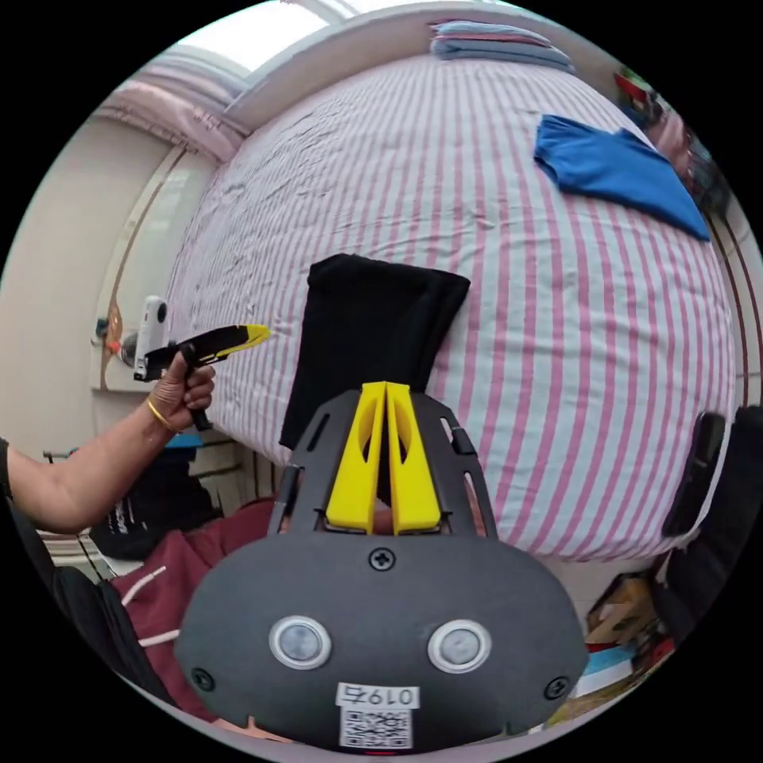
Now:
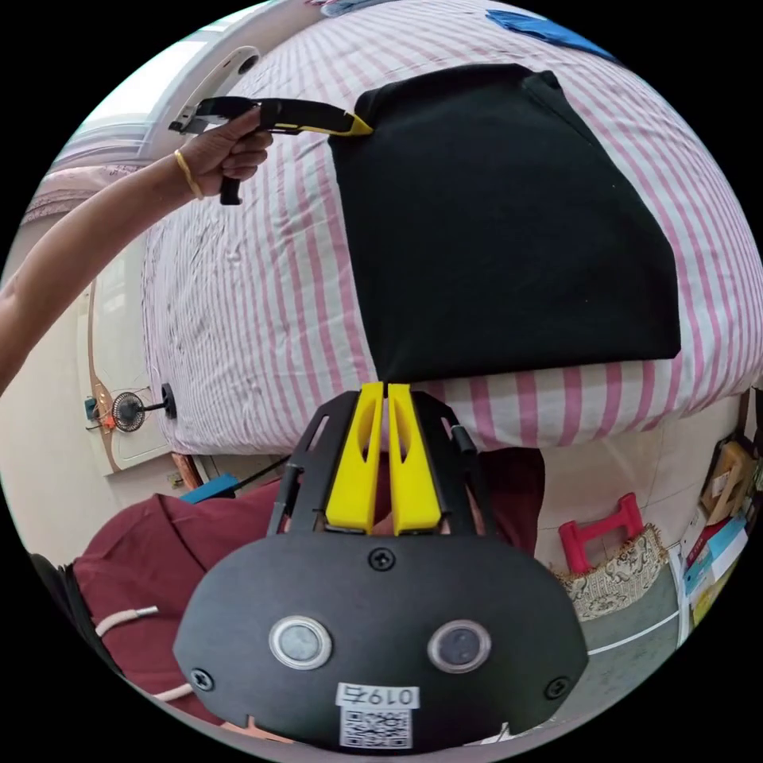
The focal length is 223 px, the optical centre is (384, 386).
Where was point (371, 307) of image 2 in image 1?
[291, 411]
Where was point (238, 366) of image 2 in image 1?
[232, 381]
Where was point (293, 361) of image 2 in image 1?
[260, 404]
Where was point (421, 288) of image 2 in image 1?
[307, 416]
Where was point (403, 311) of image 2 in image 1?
[299, 421]
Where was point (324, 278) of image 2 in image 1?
[285, 374]
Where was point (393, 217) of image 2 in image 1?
[311, 375]
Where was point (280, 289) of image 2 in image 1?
[266, 361]
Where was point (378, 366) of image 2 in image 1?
[285, 437]
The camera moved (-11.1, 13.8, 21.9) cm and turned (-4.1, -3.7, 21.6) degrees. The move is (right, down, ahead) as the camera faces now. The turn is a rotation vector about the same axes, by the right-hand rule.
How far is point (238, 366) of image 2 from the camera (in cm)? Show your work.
Match in image 1: (232, 381)
Lens distortion: too large to triangulate
Depth by eye ≈ 36.5 cm
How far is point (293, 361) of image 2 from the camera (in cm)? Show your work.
Match in image 1: (260, 404)
Lens distortion: too large to triangulate
Depth by eye ≈ 27.1 cm
